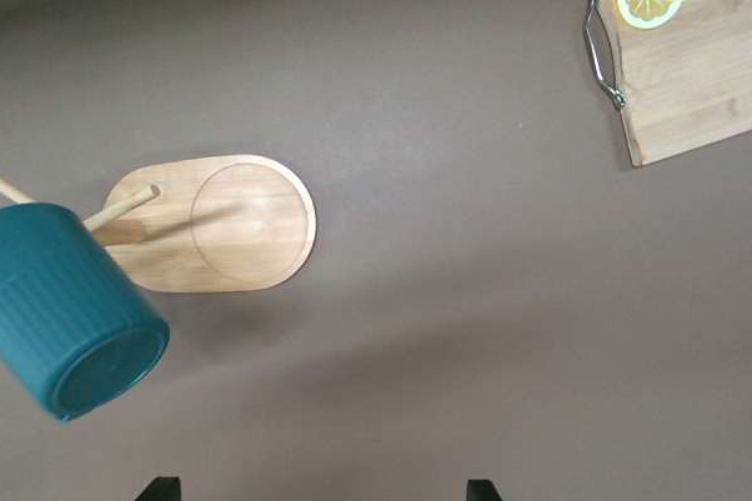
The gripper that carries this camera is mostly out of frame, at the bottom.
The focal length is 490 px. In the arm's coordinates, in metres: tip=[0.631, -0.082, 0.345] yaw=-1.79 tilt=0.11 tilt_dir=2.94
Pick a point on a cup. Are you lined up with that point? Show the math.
Cup: pixel (55, 312)
Spot straight below the gripper: (345, 297)
Gap right in the image ≈ -0.139 m
Gap up in the image ≈ 0.044 m, ignoring height (the point only appears below the landing spot because of the viewpoint)
Image right, in the arm's axes = (cos(yaw), sin(yaw)) = (cos(-1.79), sin(-1.79)) = (-0.217, -0.976)
Image up, in the arm's axes = (-sin(yaw), cos(yaw)) = (0.976, -0.217)
Move = gap right × image right + gap up × image up = -0.139 × (-0.217, -0.976) + 0.044 × (0.976, -0.217) = (0.073, 0.126) m
New position = tip + move = (0.631, -0.082) + (0.073, 0.126) = (0.704, 0.044) m
Length of the move = √(0.073² + 0.126²) = 0.146 m
Lined up (within 0.02 m)? 0.146 ≥ 0.02, so no
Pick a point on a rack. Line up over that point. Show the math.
Rack: pixel (215, 225)
Spot straight below the gripper: (345, 297)
Gap right in the image ≈ -0.129 m
Gap up in the image ≈ 0.077 m
Image right, in the arm's axes = (cos(yaw), sin(yaw)) = (cos(-1.79), sin(-1.79)) = (-0.217, -0.976)
Image up, in the arm's axes = (-sin(yaw), cos(yaw)) = (0.976, -0.217)
Move = gap right × image right + gap up × image up = -0.129 × (-0.217, -0.976) + 0.077 × (0.976, -0.217) = (0.103, 0.109) m
New position = tip + move = (0.631, -0.082) + (0.103, 0.109) = (0.734, 0.027) m
Length of the move = √(0.103² + 0.109²) = 0.150 m
Lined up already (within 0.02 m)? 0.150 ≥ 0.02, so no
